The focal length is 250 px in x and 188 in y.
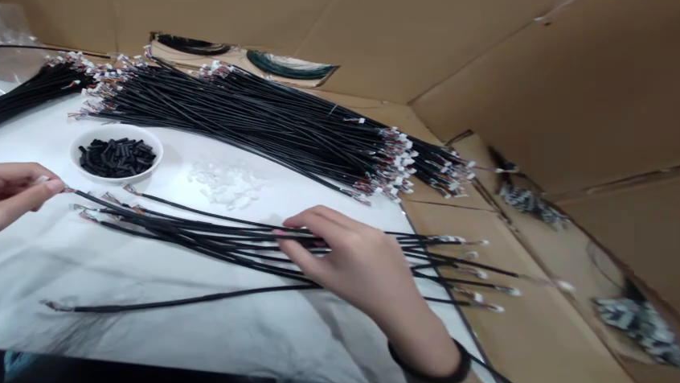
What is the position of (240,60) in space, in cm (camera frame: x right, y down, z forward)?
(-19.1, -40.7, 54.4)

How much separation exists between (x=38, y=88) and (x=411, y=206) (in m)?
0.64

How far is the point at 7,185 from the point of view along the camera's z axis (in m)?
0.11

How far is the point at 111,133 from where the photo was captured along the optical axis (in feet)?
0.85

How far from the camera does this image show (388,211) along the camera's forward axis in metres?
0.51

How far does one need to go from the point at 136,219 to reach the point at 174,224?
0.05 metres

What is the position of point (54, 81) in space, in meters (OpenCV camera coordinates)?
(-0.405, -0.220, 0.223)

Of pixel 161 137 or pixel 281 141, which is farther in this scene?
pixel 281 141

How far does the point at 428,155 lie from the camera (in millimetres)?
592

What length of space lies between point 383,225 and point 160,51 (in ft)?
2.00

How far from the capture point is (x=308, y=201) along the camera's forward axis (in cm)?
42.6

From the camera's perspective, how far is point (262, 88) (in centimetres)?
47.3

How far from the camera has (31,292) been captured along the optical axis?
0.16 metres

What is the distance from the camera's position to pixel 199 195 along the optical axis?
12.51 inches

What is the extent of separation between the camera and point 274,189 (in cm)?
40.1

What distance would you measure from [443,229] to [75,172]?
548mm

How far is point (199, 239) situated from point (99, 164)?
18.1cm

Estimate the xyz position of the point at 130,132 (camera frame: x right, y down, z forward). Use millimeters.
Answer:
(-266, -99, 273)

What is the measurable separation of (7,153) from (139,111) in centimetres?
20.5
